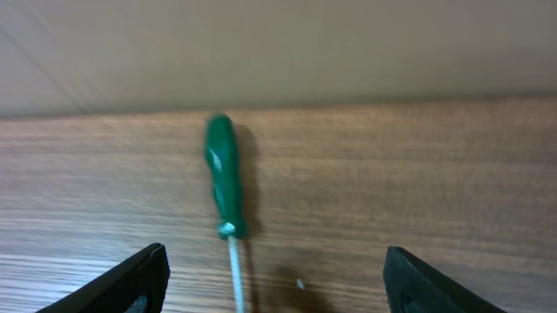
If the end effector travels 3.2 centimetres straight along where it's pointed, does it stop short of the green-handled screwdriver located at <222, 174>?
yes
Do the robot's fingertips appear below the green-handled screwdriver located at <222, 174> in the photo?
yes
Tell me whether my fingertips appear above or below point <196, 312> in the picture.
above
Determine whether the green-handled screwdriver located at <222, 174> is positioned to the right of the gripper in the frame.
no
